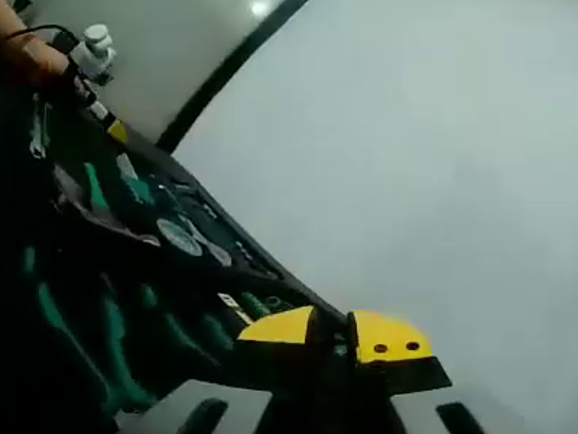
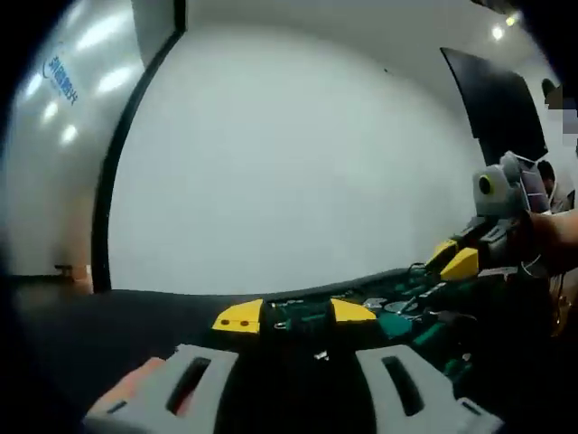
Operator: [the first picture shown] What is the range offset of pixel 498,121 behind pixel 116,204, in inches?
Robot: 12.7 inches
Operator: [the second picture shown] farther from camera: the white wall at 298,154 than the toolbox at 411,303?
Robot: yes
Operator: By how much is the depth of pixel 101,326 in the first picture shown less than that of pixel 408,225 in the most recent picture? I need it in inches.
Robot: 29.0 inches
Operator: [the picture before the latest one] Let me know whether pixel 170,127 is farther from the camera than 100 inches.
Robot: no
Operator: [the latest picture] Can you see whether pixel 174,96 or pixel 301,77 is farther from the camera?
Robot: pixel 301,77
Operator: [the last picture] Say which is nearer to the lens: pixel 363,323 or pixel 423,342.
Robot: pixel 363,323
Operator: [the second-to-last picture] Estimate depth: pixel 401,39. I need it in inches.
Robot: 29.3 inches
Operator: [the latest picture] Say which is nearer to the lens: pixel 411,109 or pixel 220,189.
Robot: pixel 220,189
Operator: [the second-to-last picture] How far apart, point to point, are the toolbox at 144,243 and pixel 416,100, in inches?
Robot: 27.3 inches
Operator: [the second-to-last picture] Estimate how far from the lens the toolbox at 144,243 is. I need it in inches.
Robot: 8.8 inches
